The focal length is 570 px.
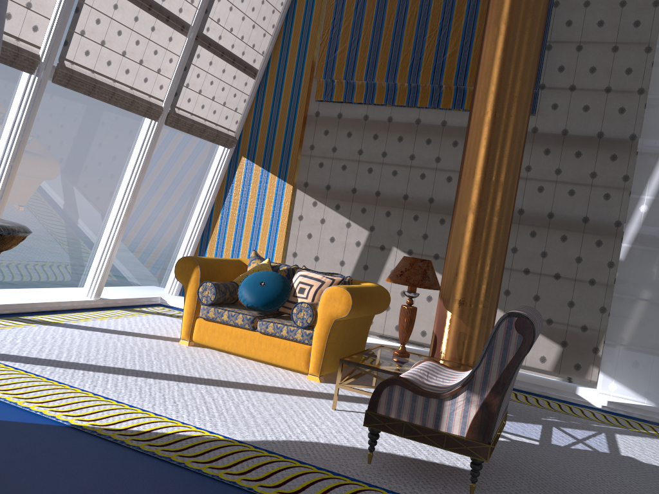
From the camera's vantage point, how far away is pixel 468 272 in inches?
183

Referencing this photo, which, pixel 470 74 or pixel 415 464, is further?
pixel 470 74

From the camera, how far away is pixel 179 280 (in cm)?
532

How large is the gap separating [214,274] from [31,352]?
1691mm

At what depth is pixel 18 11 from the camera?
4475 mm

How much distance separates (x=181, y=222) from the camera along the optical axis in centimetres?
3182

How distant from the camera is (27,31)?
4602 millimetres

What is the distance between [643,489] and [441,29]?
16.6ft

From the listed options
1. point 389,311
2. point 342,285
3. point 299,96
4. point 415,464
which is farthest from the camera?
point 299,96

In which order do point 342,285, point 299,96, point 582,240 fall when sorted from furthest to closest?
1. point 299,96
2. point 582,240
3. point 342,285

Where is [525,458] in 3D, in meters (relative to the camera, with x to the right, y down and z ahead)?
(1.18, 1.32, 3.66)

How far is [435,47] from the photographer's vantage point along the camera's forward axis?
652 cm

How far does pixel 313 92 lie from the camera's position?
23.8 feet

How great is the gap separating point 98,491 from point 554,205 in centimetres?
520

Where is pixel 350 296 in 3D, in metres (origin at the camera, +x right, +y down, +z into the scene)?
(0.07, 0.35, 4.64)

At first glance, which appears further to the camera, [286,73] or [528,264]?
[286,73]

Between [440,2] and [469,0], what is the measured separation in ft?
1.08

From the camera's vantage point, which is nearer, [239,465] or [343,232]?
[239,465]

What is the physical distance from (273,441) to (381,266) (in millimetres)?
3786

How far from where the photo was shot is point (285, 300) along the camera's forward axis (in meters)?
5.10

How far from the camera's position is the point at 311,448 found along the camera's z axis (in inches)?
127

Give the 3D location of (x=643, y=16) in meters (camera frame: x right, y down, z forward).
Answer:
(3.10, -2.44, 5.88)

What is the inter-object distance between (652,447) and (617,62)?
3.84m
